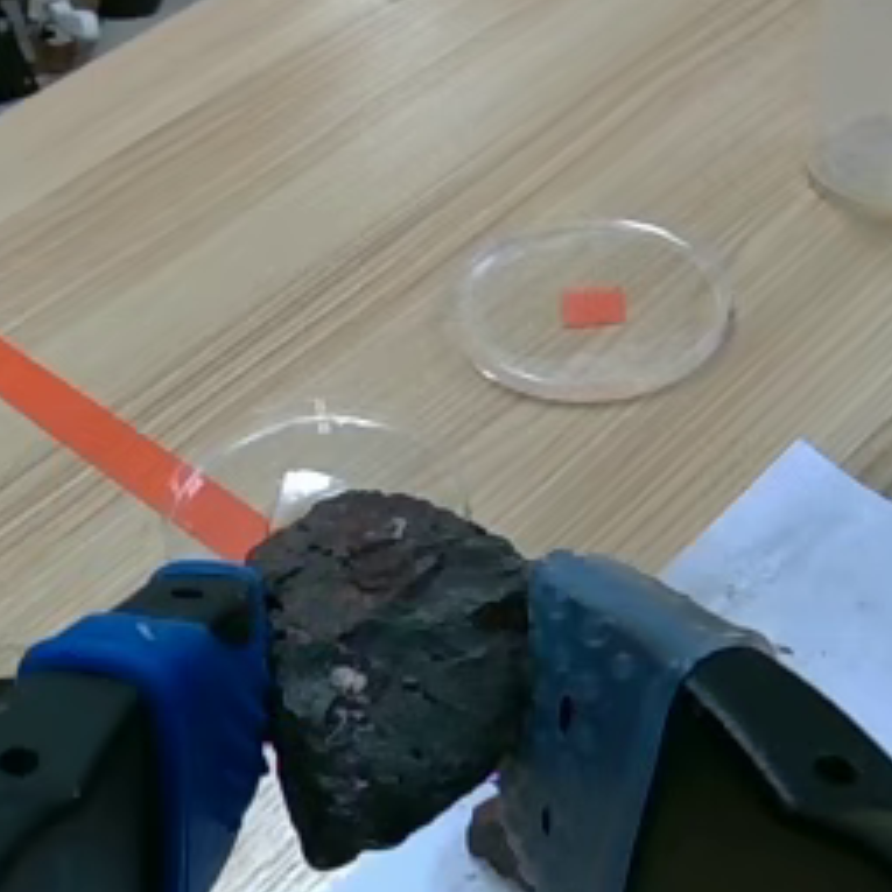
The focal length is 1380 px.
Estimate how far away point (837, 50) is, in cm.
45.1
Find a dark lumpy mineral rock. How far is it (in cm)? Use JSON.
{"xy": [400, 603], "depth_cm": 12.8}
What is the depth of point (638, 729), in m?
0.11
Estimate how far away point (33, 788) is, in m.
0.10
